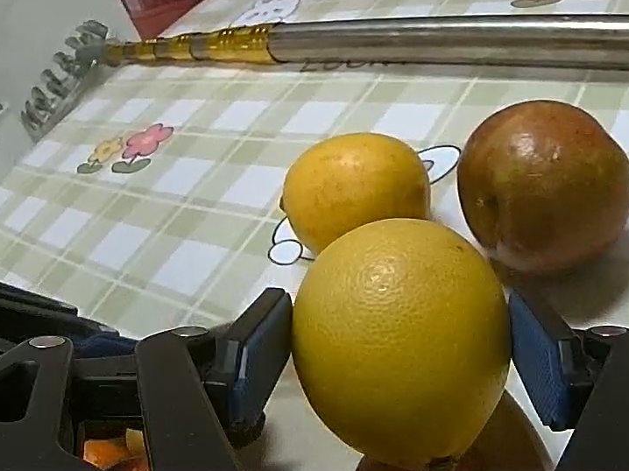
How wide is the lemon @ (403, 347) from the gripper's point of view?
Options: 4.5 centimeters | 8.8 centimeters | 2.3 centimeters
4.5 centimeters
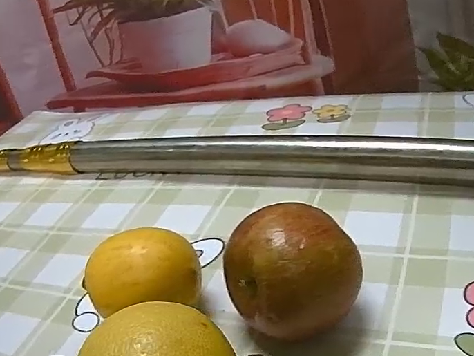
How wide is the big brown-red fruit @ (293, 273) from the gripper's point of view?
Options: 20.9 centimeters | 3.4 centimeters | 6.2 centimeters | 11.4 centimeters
6.2 centimeters
